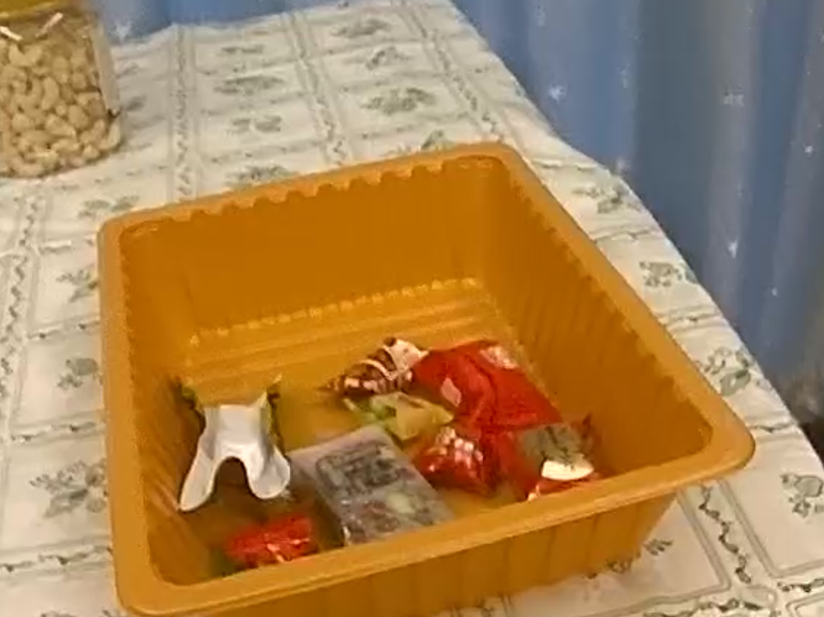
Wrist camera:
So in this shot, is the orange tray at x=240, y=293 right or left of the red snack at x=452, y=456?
left
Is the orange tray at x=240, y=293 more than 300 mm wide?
No.
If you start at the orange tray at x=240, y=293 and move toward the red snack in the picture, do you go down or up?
down
